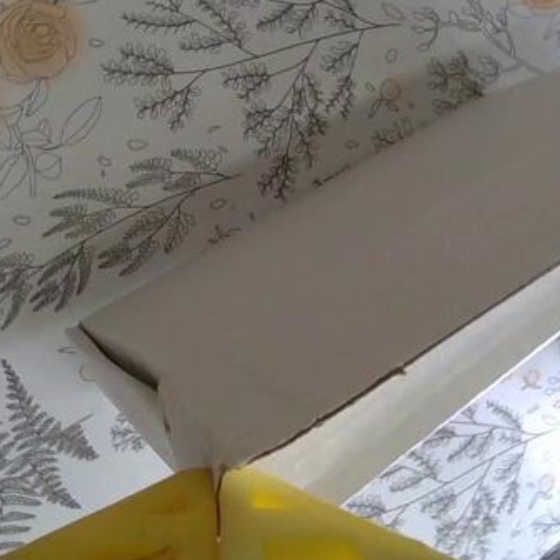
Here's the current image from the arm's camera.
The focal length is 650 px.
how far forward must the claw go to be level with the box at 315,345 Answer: 0.035 m.
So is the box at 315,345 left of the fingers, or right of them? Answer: Right.
